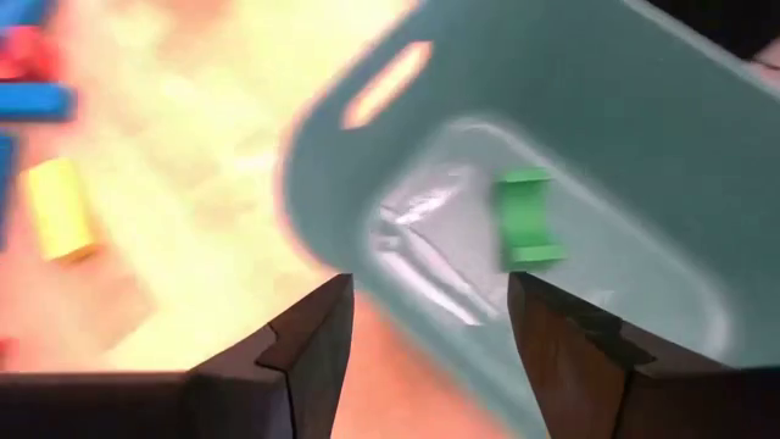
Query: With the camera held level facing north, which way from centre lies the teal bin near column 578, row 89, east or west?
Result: east
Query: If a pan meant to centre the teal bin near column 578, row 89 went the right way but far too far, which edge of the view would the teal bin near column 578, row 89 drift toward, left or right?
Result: left
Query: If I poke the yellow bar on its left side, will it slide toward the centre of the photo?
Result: yes
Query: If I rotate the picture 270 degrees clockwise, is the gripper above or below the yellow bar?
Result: above
